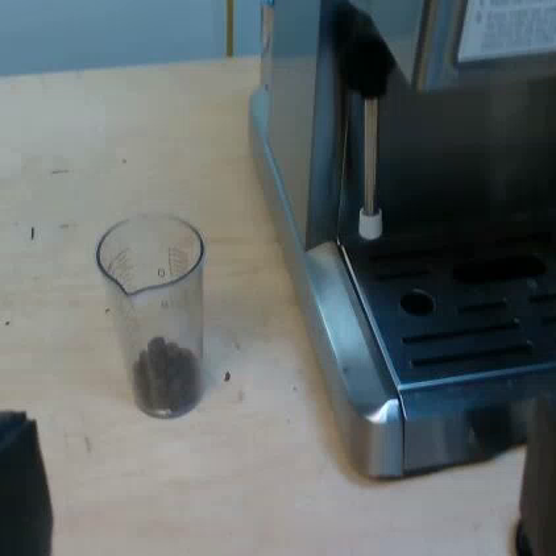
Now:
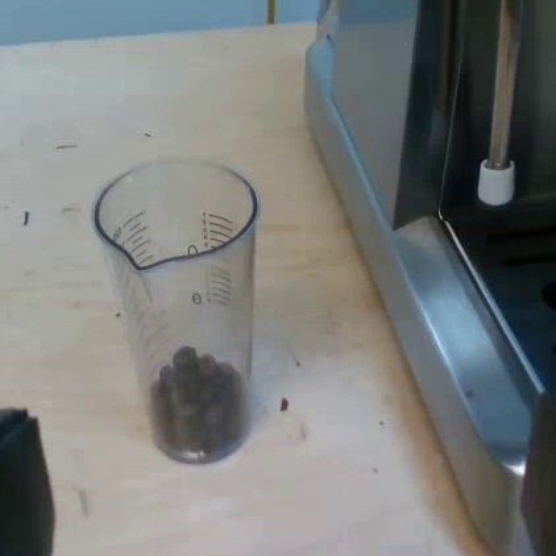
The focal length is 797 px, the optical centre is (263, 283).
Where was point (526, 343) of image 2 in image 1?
[385, 335]
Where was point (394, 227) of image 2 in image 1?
[305, 249]
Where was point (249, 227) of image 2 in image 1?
[198, 265]
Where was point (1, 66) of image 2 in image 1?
[2, 98]
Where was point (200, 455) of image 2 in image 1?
[168, 412]
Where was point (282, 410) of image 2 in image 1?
[226, 380]
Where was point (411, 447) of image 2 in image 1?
[314, 405]
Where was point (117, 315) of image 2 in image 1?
[107, 310]
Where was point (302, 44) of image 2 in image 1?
[249, 82]
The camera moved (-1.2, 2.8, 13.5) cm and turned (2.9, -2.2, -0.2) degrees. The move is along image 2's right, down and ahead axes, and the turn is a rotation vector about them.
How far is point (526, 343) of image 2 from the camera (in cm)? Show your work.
In image 1: (385, 335)
Lens distortion: small
Without the rotation = (385, 335) rotated by (-2.9, 2.2, 0.2) degrees = (417, 377)
Shift in x = 417 - 526 = -109 px
Pixels from centre = 417 - 263 = 154 px
Depth = (focal length × move right - pixels from centre × move ahead) / shift = (797 × (-1.2) - 154 × 13.5) / (-109) = (-956.4 - 2079) / (-109) = -3035.4 / (-109) = 27.8 cm
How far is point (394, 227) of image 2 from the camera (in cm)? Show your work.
In image 1: (305, 249)
Lens distortion: small
Without the rotation = (305, 249) rotated by (-2.9, 2.2, 0.2) degrees = (336, 290)
Shift in y = 290 - 227 = 63 px
Pixels from centre = 290 - 283 = 7 px
Depth = (focal length × move down - pixels from centre × move ahead) / shift = (797 × 2.8 - 7 × 13.5) / 63 = (2231.6 - 94.5) / 63 = 2137.1 / 63 = 33.9 cm
